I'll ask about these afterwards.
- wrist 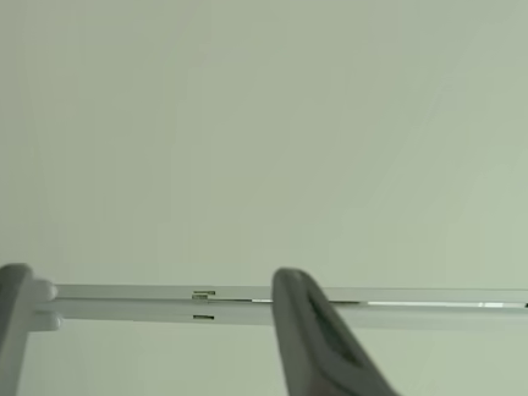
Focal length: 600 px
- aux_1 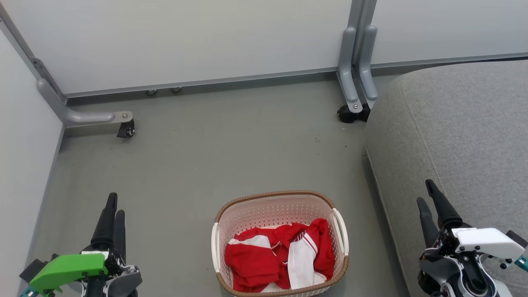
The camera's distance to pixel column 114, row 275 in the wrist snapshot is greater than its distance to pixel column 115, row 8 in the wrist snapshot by 206 millimeters.
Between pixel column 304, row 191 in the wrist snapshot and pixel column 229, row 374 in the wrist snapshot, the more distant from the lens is pixel column 229, row 374 in the wrist snapshot.
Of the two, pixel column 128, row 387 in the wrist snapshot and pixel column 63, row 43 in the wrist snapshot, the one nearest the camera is pixel column 63, row 43 in the wrist snapshot.
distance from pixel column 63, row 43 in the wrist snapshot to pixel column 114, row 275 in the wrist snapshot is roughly 374 millimeters
